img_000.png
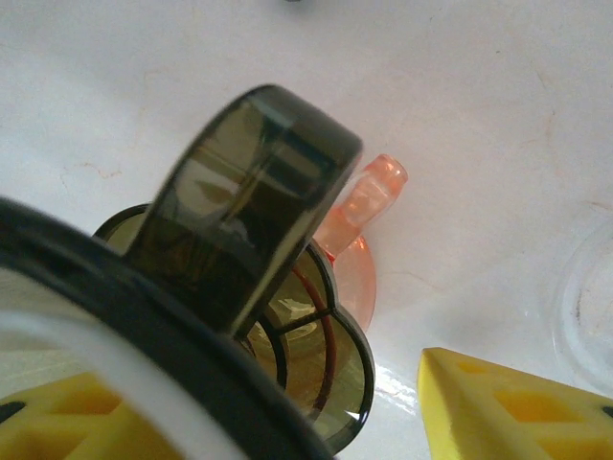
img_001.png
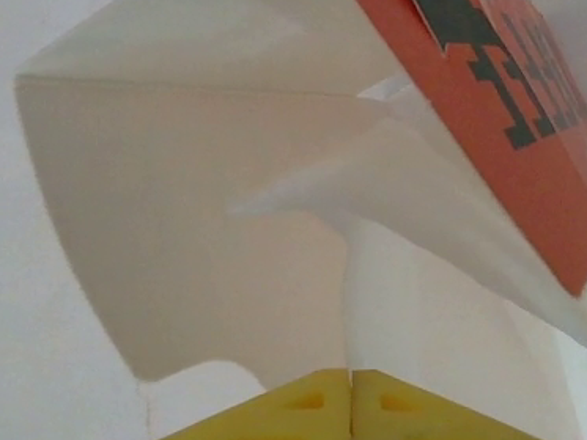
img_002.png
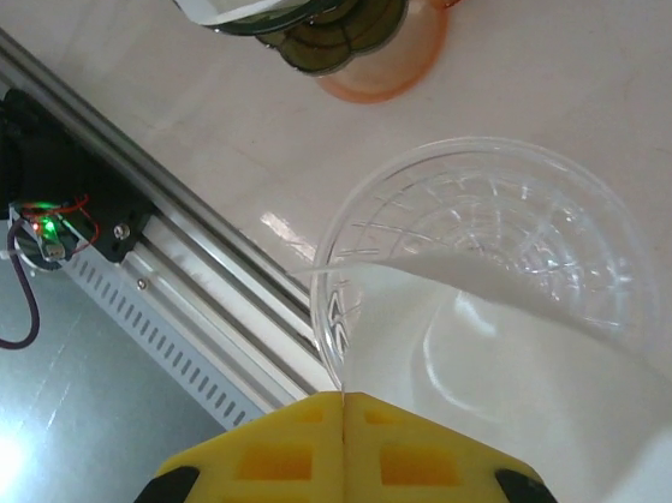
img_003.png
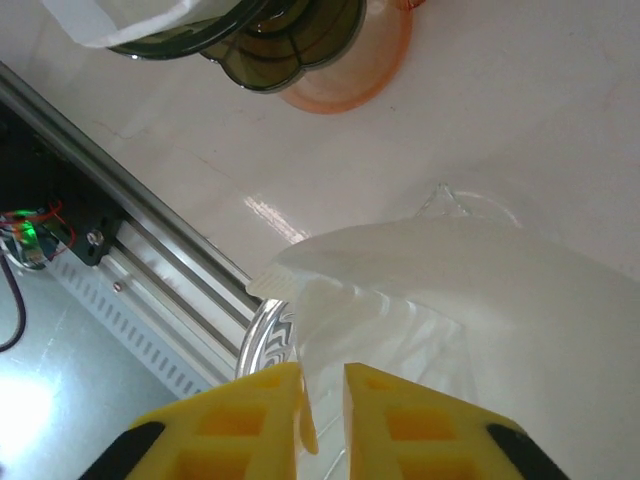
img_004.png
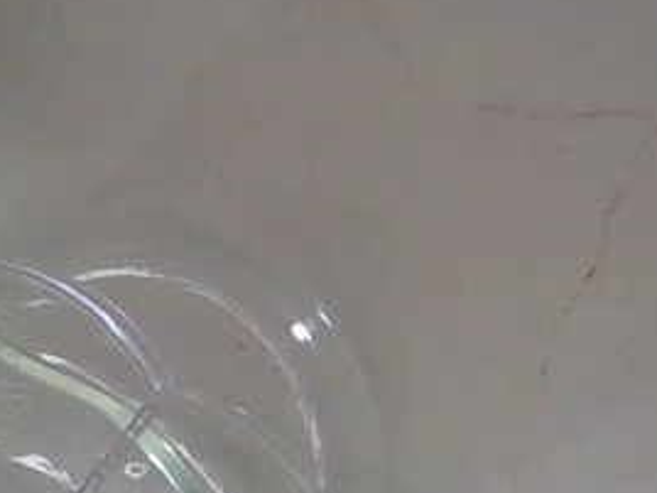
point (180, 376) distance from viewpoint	218 mm
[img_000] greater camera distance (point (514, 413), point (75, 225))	point (75, 225)
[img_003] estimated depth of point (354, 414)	69 mm
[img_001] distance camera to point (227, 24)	97 mm
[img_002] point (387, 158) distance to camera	339 mm
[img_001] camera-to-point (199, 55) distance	105 mm
